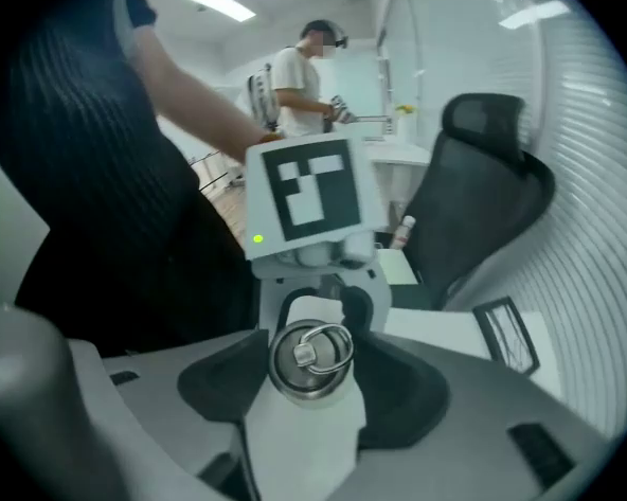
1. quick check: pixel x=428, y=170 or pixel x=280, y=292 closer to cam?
pixel x=280, y=292
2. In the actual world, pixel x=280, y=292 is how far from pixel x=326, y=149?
108 millimetres
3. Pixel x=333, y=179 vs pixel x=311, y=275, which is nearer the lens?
pixel x=333, y=179
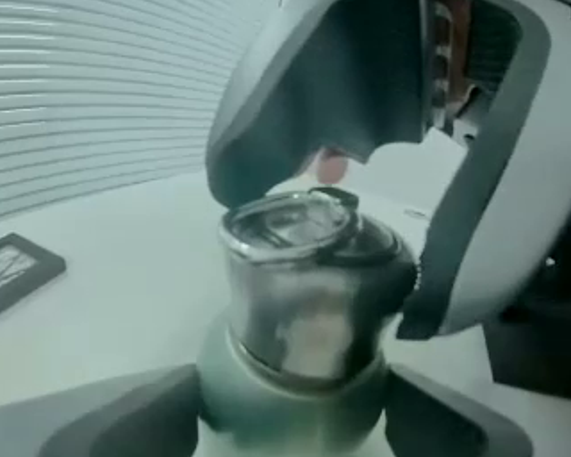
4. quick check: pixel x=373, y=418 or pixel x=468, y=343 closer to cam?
pixel x=373, y=418
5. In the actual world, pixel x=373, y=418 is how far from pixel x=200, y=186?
533 millimetres
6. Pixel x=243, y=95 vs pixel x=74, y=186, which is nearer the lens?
pixel x=243, y=95
